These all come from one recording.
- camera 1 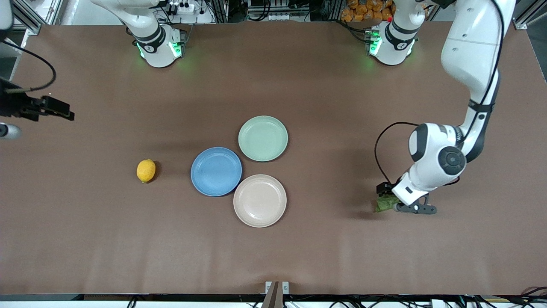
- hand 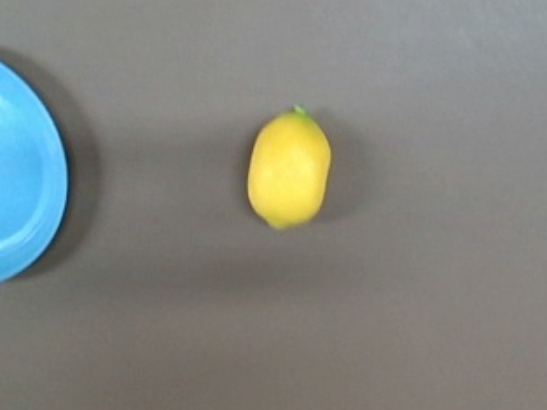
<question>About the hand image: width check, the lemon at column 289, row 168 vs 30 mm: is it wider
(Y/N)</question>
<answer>Y.</answer>
